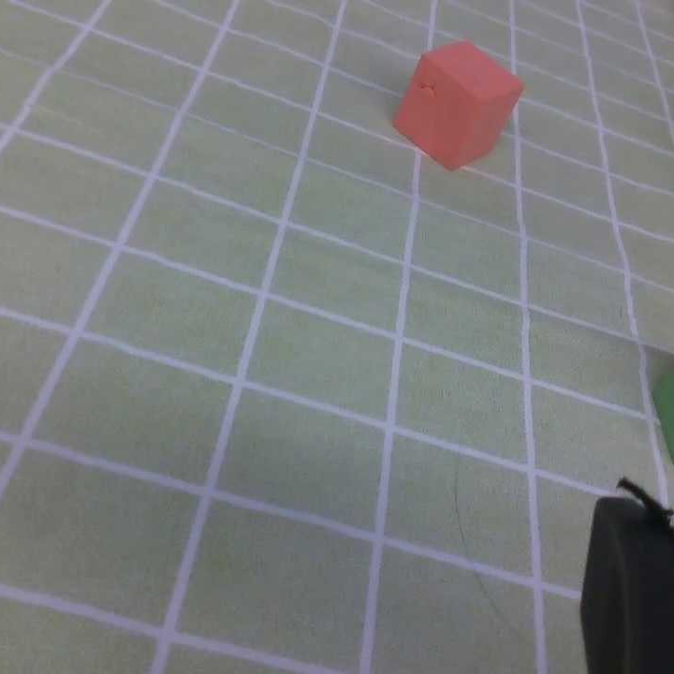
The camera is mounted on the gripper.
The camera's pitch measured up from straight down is 46°.
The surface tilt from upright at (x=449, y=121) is 3°.
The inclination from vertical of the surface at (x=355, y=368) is 90°.
